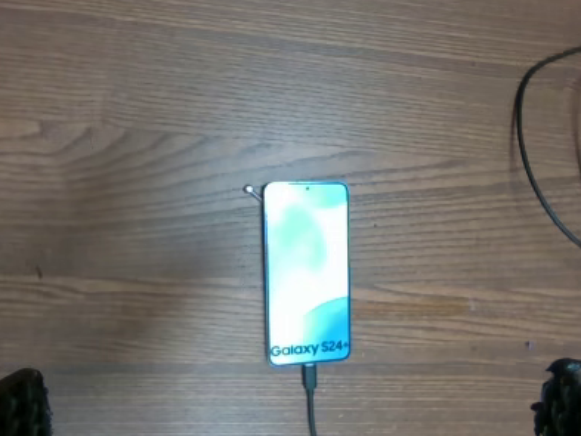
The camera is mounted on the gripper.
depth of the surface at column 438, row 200 approximately 45.2 centimeters
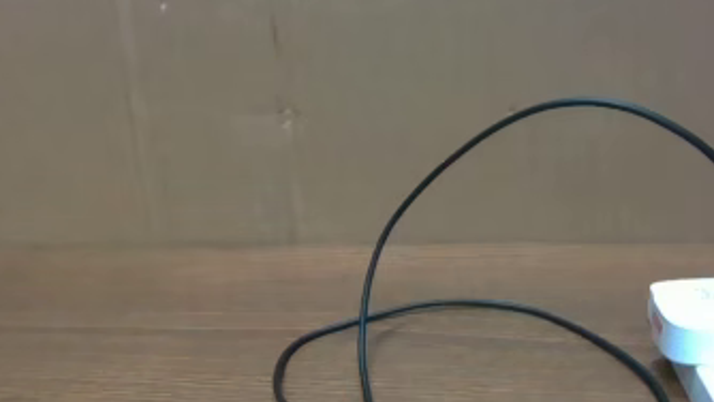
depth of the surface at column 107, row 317 approximately 53.8 centimeters
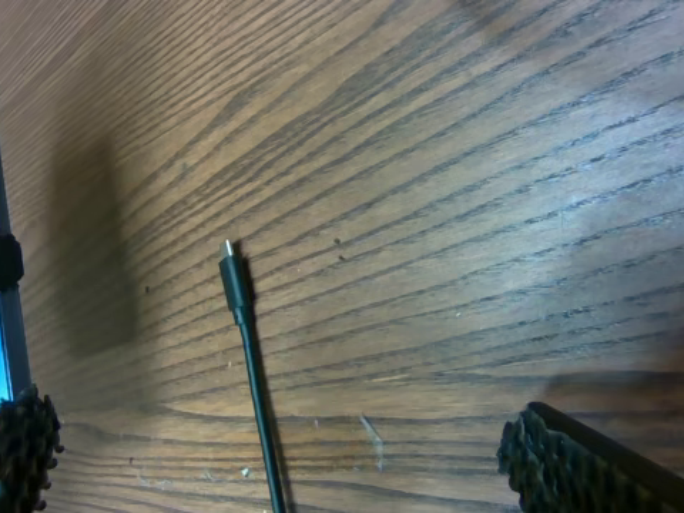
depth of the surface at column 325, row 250 approximately 16.2 centimeters
